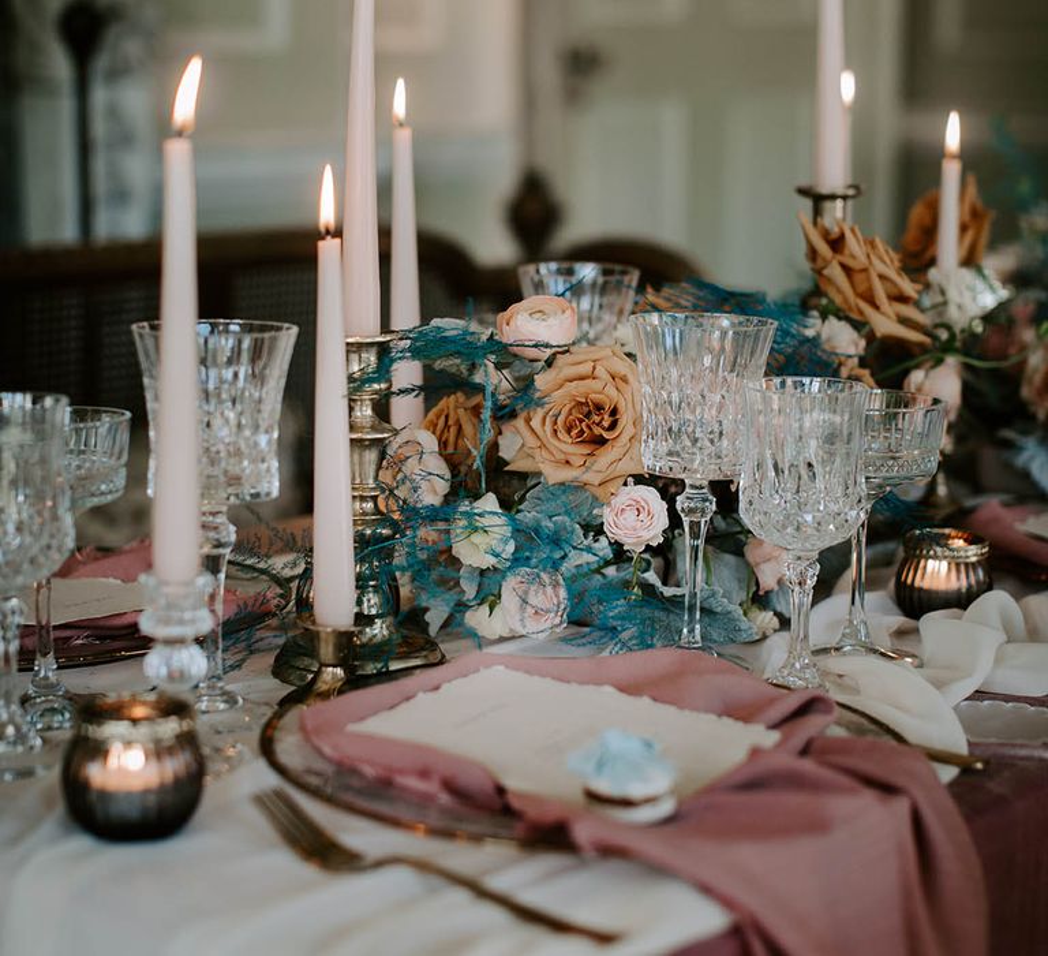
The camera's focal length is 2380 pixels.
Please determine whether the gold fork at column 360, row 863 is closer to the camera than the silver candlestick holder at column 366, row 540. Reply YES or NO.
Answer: YES
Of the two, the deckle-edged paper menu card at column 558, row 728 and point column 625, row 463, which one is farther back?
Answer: Point column 625, row 463
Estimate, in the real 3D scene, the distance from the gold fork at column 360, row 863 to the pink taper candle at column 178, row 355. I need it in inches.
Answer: 9.8 inches
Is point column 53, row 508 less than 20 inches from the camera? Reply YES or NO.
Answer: NO
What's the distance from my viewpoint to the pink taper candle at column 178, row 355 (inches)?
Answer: 42.9 inches
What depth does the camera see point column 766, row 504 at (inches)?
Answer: 48.8 inches
